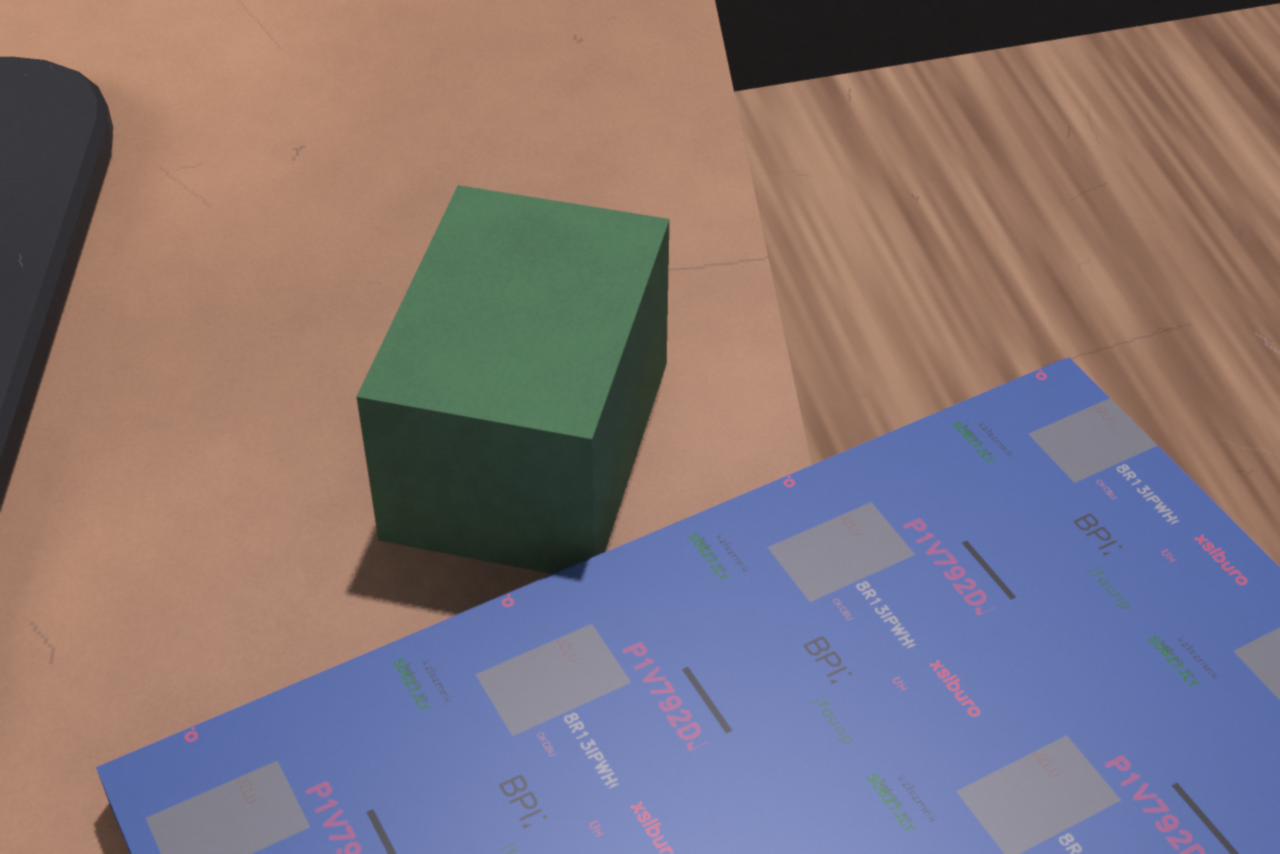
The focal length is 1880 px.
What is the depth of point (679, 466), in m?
0.363
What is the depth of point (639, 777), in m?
0.301
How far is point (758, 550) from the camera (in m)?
0.334
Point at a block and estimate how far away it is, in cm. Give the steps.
Pixel: (517, 380)
Edge pixels: (477, 559), (546, 199)
Size in pixels = sqrt((546 - 477)^2 + (559 - 199)^2) = 367 px
Real size ≈ 6.9 cm
Distance = focal length * real size / size in pixels = 1880 * 6.9 / 367 = 35.3 cm
